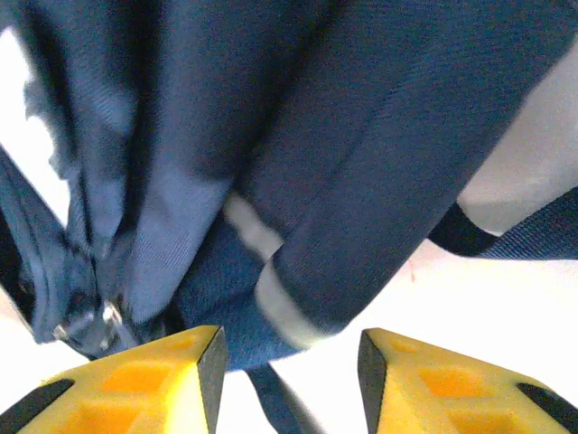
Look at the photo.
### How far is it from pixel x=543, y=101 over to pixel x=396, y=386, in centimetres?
12 cm

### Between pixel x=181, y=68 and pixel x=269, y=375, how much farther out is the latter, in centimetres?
14 cm

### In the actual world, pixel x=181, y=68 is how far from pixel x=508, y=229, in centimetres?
13 cm

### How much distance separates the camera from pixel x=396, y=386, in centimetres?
6 cm

